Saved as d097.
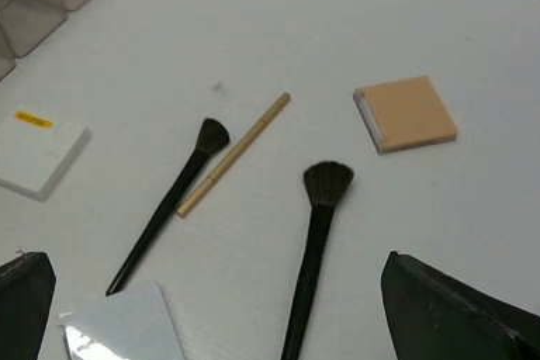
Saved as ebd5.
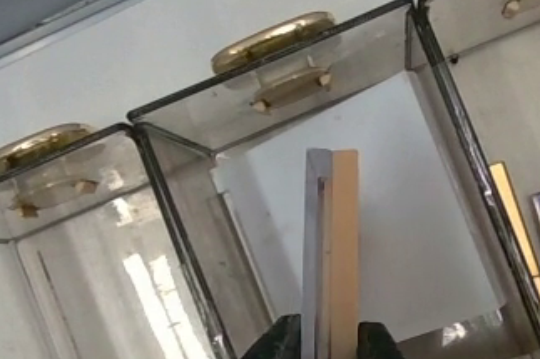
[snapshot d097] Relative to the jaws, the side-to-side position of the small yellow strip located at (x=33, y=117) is 16.0 cm to the left.
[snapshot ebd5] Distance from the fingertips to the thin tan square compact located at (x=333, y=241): 2.7 cm.
